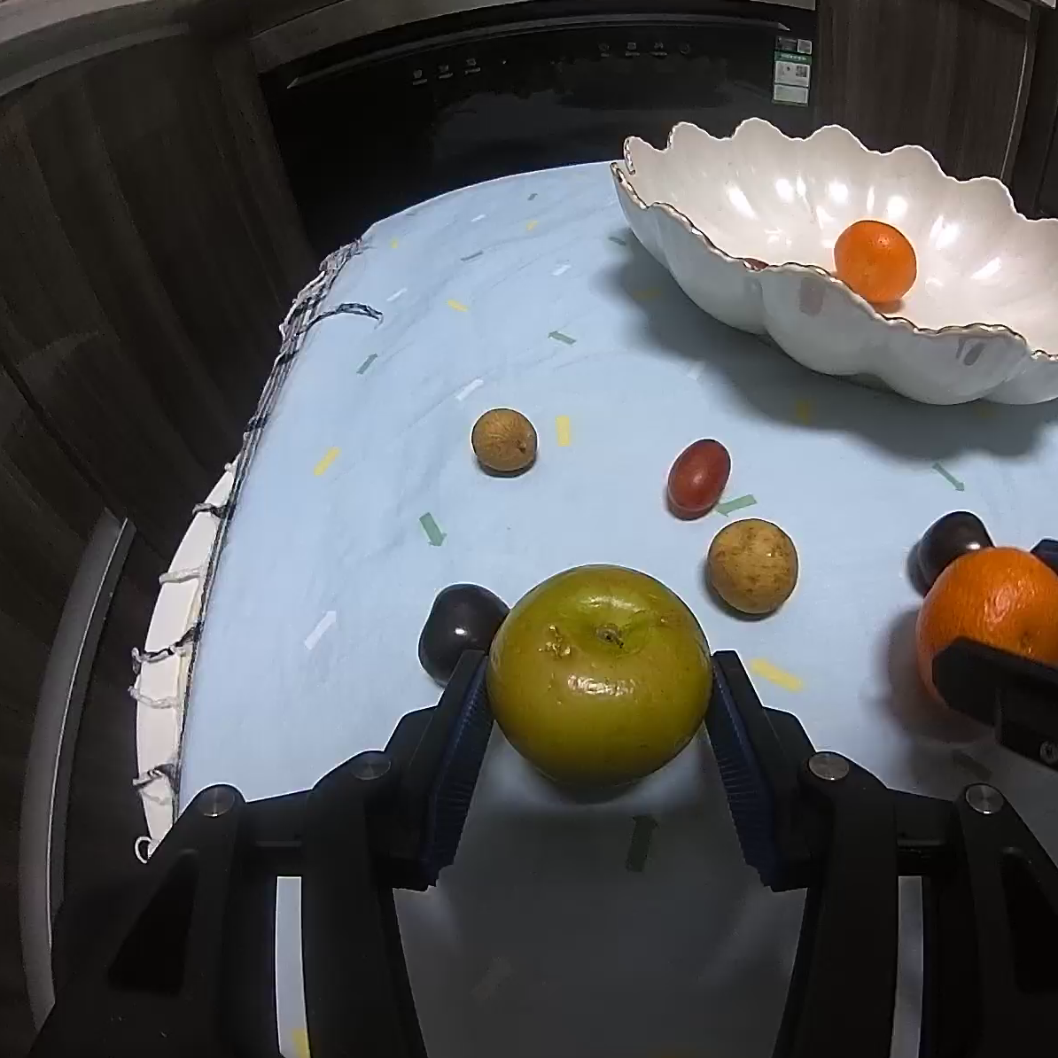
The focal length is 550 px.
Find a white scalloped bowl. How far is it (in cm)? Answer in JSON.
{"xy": [1000, 315], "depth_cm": 23.5}
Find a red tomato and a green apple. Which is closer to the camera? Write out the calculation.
Red tomato: at (700, 471), depth ≈ 17.3 cm
Green apple: at (602, 667), depth ≈ 9.7 cm
Compare the depths: 9.7 < 17.3
Closer: green apple
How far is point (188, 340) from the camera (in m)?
0.360
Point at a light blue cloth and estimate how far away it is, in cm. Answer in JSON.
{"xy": [517, 288], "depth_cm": 27.1}
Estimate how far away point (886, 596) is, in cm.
15.3
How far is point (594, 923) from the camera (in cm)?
10.5
